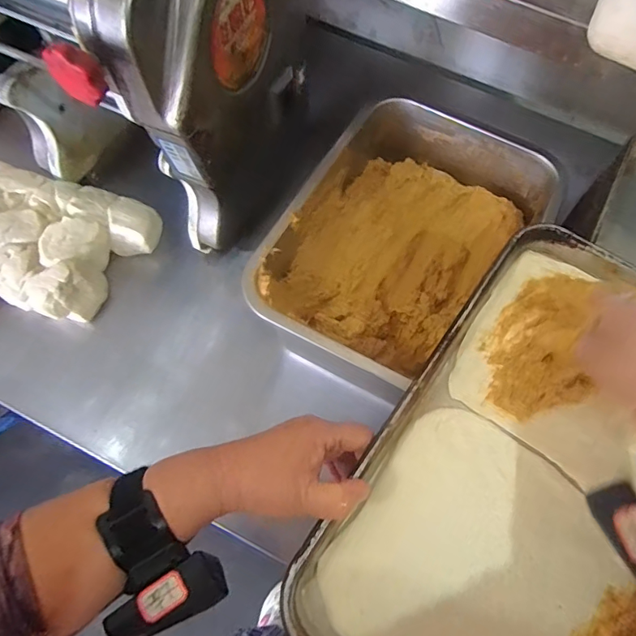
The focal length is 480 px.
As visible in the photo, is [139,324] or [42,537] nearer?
[42,537]

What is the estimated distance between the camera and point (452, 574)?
0.330 m

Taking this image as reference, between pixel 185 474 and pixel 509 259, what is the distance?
32.7cm

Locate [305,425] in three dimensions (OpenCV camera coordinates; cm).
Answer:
(-0.8, 7.8, 34.7)

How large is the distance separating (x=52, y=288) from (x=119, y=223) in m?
0.116

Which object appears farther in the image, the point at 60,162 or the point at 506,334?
the point at 60,162

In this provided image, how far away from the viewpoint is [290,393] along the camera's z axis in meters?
0.593

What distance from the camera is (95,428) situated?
0.569 metres

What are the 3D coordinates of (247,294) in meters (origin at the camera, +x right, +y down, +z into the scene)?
(-0.067, -0.023, 0.482)

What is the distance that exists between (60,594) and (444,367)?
0.308 meters

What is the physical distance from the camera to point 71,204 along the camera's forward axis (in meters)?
0.658

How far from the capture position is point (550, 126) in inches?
32.51

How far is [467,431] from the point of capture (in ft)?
1.199

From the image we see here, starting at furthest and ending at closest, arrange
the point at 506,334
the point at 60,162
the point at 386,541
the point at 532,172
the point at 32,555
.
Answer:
the point at 60,162 > the point at 532,172 > the point at 506,334 > the point at 386,541 > the point at 32,555

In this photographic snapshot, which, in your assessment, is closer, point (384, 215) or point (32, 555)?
point (32, 555)

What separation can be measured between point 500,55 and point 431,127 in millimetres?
324

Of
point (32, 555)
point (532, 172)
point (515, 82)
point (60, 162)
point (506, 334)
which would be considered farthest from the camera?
point (515, 82)

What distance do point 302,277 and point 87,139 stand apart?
38.7cm

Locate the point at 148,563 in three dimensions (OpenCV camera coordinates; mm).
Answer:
(-110, 162, 322)

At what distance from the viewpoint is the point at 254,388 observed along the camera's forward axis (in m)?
0.592

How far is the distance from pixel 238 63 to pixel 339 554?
44.3 cm

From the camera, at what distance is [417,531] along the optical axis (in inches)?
13.47

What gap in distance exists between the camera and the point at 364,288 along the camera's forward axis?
21.85 inches
